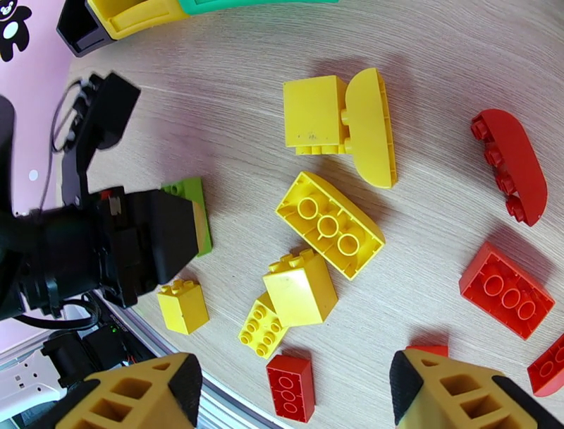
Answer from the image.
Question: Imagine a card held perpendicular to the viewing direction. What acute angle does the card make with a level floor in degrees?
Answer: 30

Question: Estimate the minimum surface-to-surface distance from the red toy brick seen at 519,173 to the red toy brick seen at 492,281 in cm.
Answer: 2.0

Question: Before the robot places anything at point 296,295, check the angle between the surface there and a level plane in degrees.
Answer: 1

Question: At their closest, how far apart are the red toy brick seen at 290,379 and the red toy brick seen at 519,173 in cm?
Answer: 17.9

